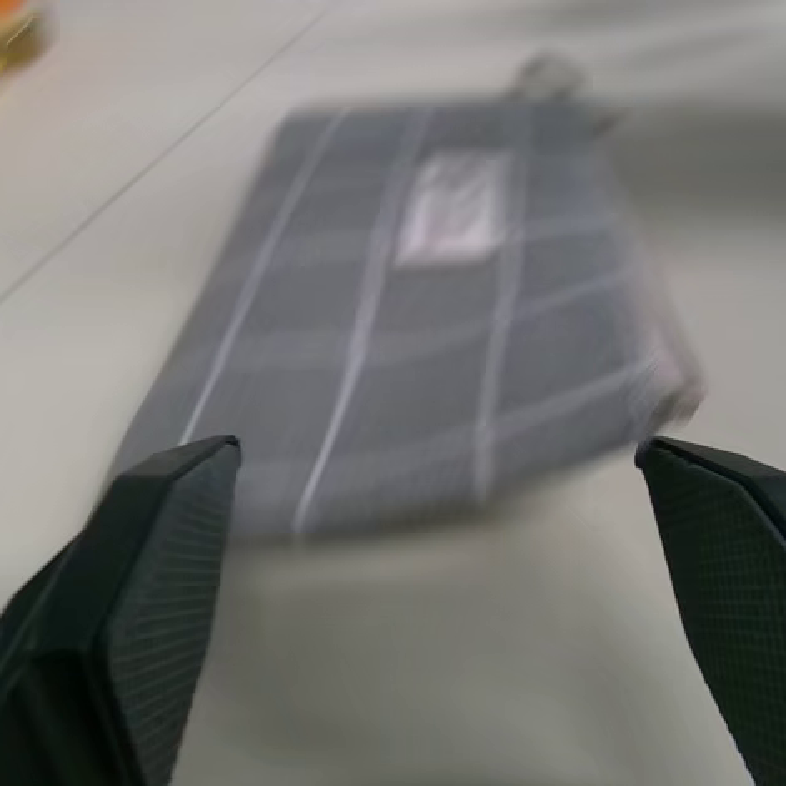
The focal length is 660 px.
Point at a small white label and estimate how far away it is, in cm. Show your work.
Position in the image: (455, 208)
Opposite edges: (406, 206), (505, 212)
Span in the image = sqrt((505 - 406)^2 + (212 - 206)^2) = 99 px
Real span ≈ 3.4 cm
Depth = focal length * real span / span in the image = 660 * 3.4 / 99 = 22.7 cm
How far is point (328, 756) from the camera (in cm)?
9.8
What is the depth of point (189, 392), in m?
0.176
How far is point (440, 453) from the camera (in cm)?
14.4
